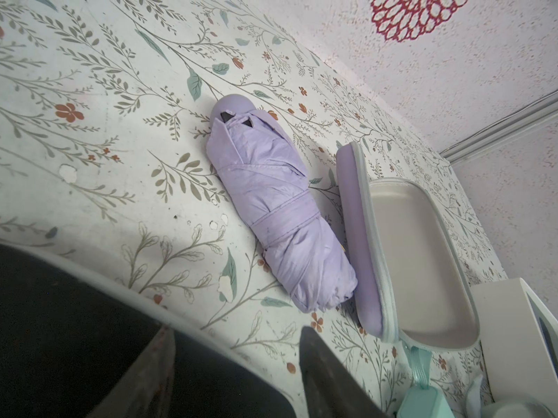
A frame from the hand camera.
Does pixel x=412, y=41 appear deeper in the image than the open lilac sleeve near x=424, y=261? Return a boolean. True
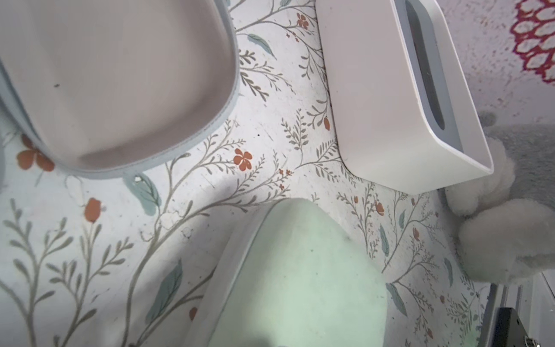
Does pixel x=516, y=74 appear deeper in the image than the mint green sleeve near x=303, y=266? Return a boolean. True
